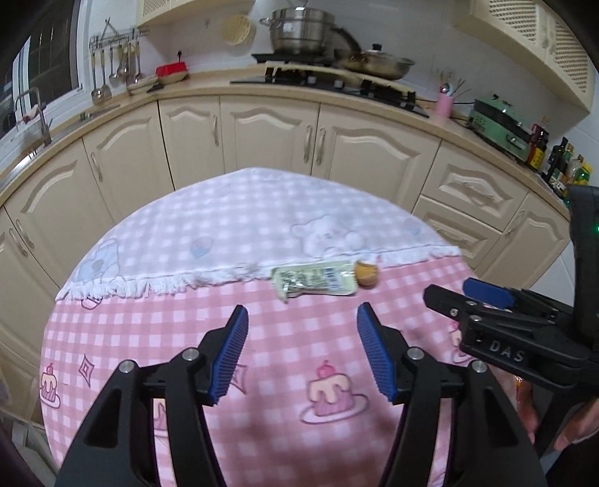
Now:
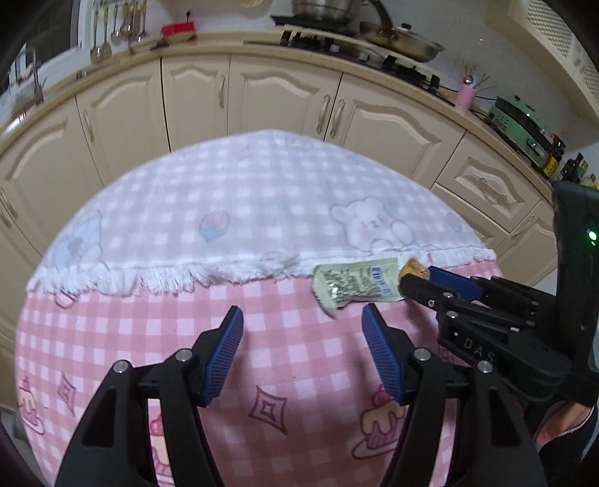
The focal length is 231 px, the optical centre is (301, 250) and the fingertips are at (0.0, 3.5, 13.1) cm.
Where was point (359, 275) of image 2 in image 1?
[312, 274]
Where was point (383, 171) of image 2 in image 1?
[344, 191]
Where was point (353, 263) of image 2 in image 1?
[306, 265]
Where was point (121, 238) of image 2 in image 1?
[134, 258]
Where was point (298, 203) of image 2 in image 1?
[265, 225]
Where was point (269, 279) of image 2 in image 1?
[239, 281]
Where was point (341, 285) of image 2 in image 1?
[292, 280]
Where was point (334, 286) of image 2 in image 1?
[286, 281]
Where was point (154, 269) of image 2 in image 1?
[159, 278]
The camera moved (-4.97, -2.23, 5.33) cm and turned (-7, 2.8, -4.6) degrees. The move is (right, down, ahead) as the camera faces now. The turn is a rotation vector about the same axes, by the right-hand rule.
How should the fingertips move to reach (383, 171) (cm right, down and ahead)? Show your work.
In image 1: (344, 191)
Lens distortion: too large to triangulate
Depth ≈ 28.1 cm
Right of the camera ≈ 10.9 cm
Down from the camera ≈ -10.5 cm
From the fingertips = (right, down, depth) - fingertips = (10.9, -10.5, 28.1) - (0.0, 3.5, 13.1) = (10.9, -14.0, 15.0) cm
If I closed now, would that point be between the fingertips? no
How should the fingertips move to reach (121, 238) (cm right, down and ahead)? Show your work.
In image 1: (134, 258)
Lens distortion: too large to triangulate
Depth ≈ 15.7 cm
Right of the camera ≈ -15.8 cm
Down from the camera ≈ -1.1 cm
From the fingertips = (right, down, depth) - fingertips = (-15.8, -1.1, 15.7) - (0.0, 3.5, 13.1) = (-15.8, -4.6, 2.6) cm
If I closed now, would that point be between the fingertips? no
